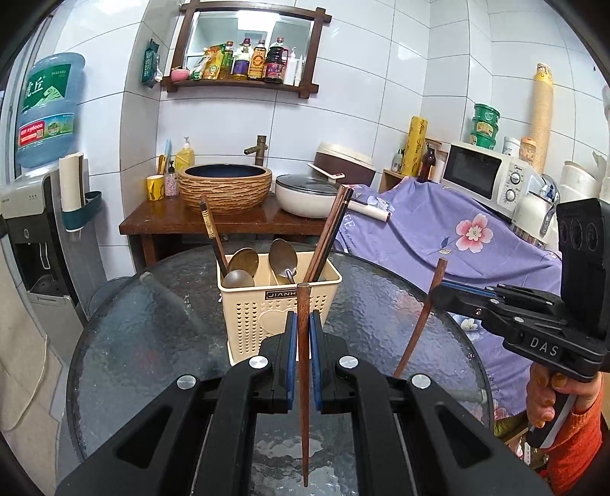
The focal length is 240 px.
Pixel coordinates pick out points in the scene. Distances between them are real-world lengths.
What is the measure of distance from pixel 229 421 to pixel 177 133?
4.086 feet

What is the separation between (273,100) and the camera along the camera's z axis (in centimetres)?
96.9

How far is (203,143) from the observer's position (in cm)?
98.8

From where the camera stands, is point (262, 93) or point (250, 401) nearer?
point (250, 401)

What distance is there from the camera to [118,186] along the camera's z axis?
2.055 ft

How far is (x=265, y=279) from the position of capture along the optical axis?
1.035 ft

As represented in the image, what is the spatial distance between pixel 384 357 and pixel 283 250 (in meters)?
0.255

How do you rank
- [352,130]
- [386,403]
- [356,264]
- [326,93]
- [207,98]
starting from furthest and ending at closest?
[352,130], [326,93], [207,98], [356,264], [386,403]

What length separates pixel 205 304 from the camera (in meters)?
0.418

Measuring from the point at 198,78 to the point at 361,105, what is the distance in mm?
858

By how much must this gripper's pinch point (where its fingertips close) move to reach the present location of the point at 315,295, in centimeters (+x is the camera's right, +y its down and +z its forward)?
(1.3, 1.1, 14.2)

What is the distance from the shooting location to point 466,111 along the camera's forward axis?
825mm

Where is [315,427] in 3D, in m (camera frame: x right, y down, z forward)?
(0.014, 0.220, 0.243)

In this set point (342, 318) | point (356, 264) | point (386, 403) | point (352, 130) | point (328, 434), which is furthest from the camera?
point (352, 130)

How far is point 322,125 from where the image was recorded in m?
1.097

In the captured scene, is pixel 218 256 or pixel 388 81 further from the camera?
pixel 388 81

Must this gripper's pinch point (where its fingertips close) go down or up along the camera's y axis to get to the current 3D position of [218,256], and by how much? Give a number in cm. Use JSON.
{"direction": "up", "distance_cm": 3.5}

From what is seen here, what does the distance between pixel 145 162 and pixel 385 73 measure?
1355 millimetres

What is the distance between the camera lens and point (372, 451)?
0.140 ft

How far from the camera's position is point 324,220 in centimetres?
90.9

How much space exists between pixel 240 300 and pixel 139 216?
2.515ft

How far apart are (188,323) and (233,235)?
55.6cm

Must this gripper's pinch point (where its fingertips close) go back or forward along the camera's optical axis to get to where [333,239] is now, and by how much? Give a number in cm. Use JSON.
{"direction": "forward", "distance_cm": 18.5}

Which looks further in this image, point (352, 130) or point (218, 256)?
point (352, 130)

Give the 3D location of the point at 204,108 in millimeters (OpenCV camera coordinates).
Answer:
(-489, -722, 898)

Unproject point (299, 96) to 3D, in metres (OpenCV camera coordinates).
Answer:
(-0.027, -0.805, 0.978)

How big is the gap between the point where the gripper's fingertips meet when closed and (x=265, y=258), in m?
0.182
